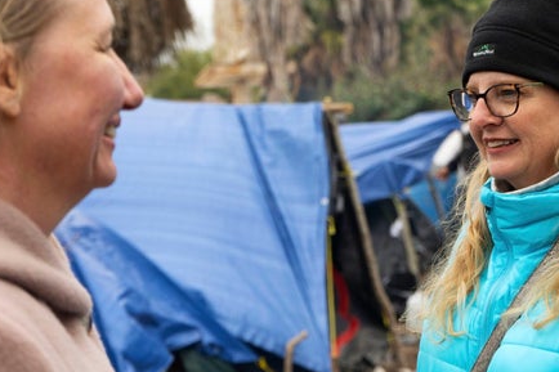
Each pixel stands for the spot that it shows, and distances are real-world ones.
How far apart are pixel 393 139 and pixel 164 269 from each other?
437 centimetres

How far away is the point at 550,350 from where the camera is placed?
1626 mm

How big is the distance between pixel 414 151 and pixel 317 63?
17124mm

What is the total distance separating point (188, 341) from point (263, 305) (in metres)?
0.68

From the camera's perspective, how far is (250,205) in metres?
6.66

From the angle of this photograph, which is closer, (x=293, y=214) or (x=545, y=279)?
(x=545, y=279)

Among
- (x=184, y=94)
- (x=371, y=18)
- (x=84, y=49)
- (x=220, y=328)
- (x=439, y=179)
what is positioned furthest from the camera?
(x=184, y=94)

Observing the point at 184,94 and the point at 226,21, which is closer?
the point at 226,21

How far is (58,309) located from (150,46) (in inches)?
444

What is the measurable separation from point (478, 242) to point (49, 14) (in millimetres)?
1221

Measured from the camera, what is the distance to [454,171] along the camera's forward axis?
11.0 m

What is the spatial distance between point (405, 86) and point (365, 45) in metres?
2.67

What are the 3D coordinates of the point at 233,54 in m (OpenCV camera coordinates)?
(-0.70, -2.04, 14.32)

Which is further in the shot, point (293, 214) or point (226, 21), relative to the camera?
point (226, 21)

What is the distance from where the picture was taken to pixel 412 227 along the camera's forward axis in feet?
34.2

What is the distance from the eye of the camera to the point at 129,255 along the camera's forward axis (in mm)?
5844

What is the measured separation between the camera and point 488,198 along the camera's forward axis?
1.92 m

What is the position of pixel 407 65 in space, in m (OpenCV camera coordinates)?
(3.79, -3.58, 26.91)

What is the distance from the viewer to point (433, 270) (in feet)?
7.69

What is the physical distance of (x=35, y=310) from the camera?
3.42ft

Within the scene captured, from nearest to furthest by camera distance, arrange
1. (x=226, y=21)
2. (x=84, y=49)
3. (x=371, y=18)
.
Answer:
(x=84, y=49), (x=226, y=21), (x=371, y=18)

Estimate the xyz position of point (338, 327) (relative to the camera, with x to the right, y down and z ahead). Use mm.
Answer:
(513, 1241, 7965)

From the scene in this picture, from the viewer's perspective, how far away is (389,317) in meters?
7.93
